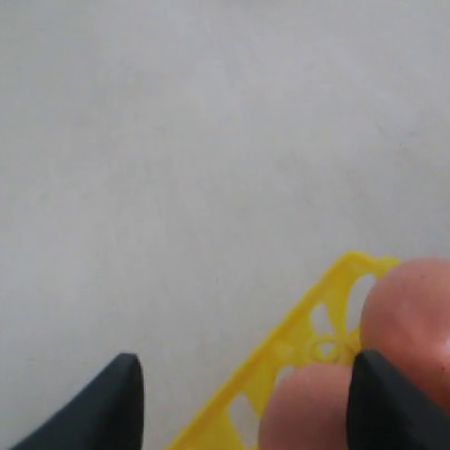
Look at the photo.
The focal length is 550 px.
For a straight-on approach to the brown eggs at column 307, row 447, shift the end effector 2 centimeters right and 2 centimeters down.
Along the tool axis, the brown eggs at column 307, row 447 sits beyond the tool tip by 1 centimeter.
